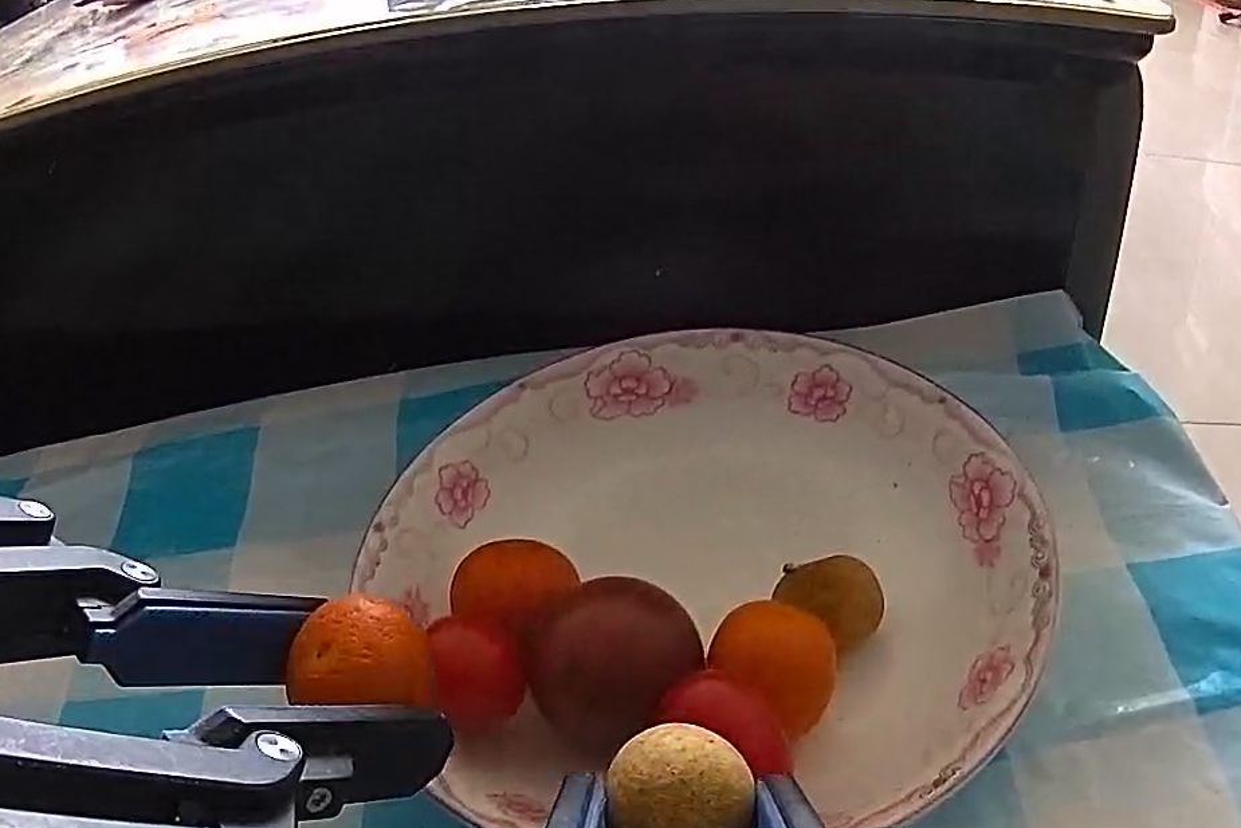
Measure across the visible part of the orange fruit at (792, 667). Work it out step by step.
Real size ≈ 3.1 cm
Edge pixels: (729, 613), (830, 700)
Size in pixels = √((830 − 729)² + (700 − 613)²) = 133 px
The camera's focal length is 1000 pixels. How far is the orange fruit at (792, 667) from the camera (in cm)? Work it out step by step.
Distance from the camera = focal length × real size / size in pixels = 1000 × 3.1 / 133 = 23.3 cm
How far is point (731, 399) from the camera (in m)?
0.31
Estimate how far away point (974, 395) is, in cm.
31.7
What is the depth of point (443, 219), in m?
0.32
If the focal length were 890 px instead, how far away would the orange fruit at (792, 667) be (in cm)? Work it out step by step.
Distance from the camera = focal length × real size / size in pixels = 890 × 3.1 / 133 = 20.7 cm
